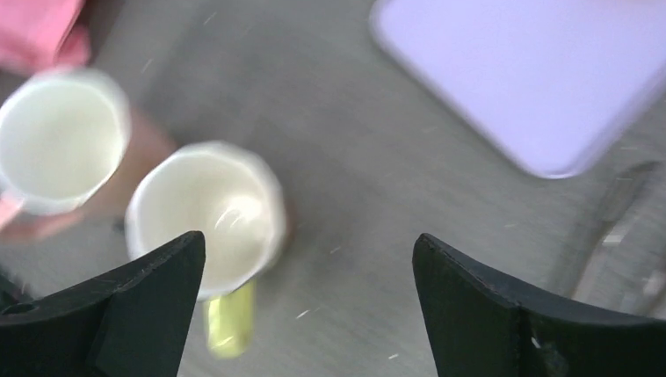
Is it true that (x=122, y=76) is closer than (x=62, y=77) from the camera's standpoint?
No

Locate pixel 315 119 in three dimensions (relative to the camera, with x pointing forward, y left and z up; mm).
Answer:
(331, 15, 60)

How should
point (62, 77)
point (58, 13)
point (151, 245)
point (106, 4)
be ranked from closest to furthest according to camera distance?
point (151, 245) → point (62, 77) → point (58, 13) → point (106, 4)

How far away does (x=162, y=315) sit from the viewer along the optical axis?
0.107 m

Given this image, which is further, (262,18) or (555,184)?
(262,18)

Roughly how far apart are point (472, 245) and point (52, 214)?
1.031 ft

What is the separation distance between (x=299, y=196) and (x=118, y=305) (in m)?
0.239

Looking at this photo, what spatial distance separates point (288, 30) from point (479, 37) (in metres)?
0.169

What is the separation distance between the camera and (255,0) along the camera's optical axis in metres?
0.349

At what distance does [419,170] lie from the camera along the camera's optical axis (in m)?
0.324

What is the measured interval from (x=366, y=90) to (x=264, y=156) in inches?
4.21

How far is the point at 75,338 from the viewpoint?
0.219 ft

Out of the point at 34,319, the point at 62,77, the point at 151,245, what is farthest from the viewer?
the point at 62,77

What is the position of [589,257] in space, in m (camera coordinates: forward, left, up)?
(0.313, -0.207, -0.056)

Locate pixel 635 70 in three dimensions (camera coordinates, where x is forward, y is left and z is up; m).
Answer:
(0.337, -0.258, 0.100)

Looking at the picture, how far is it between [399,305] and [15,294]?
322mm

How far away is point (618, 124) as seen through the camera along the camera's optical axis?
12.89 inches

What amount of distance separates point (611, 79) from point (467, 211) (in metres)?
0.169

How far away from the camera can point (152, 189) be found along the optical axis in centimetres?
20.2

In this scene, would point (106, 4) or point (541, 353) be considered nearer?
point (541, 353)

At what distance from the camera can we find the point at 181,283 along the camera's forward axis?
122mm

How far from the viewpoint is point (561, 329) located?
0.062m

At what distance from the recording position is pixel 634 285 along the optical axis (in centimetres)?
31.0
